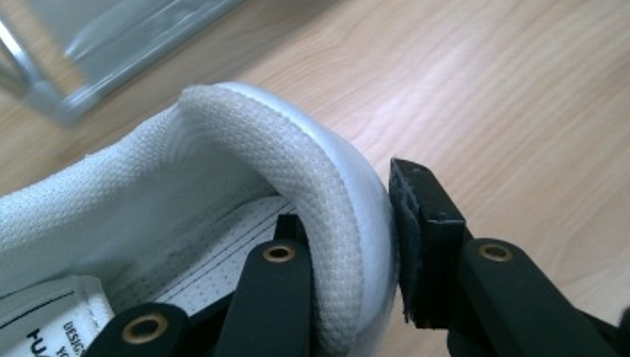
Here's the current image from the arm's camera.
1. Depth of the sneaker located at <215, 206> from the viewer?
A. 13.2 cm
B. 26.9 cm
A
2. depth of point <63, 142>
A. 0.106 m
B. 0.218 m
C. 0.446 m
B
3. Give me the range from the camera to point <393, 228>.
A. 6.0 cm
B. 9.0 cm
B
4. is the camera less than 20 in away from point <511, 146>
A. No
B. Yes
B
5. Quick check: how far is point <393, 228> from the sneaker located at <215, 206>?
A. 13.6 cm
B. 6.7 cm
B
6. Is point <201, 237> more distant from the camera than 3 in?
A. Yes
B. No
A
